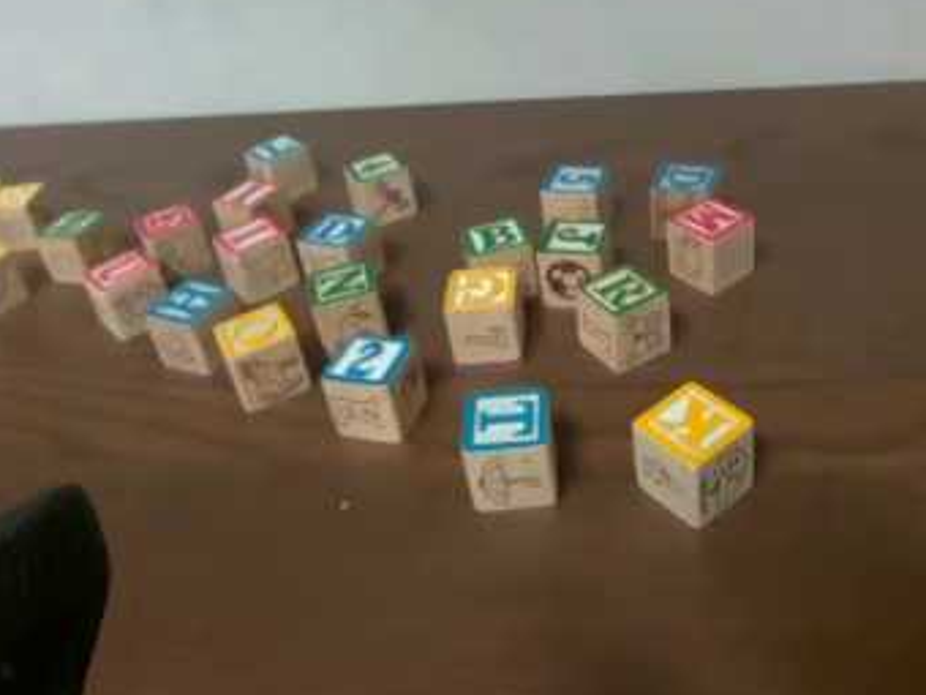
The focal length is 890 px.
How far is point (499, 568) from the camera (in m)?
0.293
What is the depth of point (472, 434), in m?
0.305
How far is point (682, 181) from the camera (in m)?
0.440
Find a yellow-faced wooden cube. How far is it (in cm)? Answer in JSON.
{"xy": [257, 336], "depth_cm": 37.1}
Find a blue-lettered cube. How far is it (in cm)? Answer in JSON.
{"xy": [371, 377], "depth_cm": 33.8}
